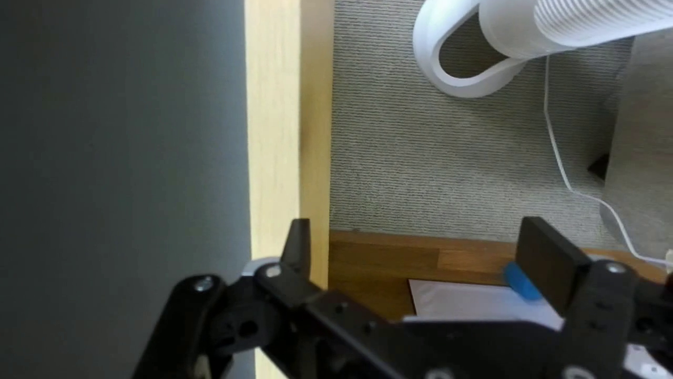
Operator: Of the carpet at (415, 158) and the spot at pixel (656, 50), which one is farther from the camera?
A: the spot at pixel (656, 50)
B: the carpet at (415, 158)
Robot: B
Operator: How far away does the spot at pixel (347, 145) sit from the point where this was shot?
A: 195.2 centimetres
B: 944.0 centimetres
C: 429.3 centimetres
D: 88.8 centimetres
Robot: D
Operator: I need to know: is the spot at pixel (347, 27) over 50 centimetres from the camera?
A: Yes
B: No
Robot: A
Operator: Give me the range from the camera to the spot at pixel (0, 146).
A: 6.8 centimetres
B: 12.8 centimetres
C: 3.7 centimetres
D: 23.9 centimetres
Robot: D
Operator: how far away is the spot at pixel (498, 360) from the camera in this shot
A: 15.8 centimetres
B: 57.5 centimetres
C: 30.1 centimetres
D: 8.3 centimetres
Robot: D
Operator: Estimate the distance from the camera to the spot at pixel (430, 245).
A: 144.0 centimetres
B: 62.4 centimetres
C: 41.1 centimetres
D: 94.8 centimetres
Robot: D
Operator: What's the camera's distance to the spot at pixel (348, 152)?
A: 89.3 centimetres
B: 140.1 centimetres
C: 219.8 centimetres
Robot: A
